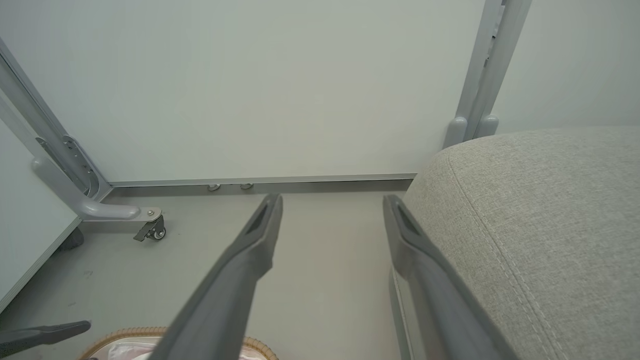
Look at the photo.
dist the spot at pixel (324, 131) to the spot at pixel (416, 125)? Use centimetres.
Roughly 20.6 centimetres.
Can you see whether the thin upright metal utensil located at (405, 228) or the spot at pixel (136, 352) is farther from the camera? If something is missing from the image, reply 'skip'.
skip
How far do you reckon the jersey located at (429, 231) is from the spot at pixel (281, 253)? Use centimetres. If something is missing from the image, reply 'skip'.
skip
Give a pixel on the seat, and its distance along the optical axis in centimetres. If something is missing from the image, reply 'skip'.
(550, 211), 19.8 centimetres
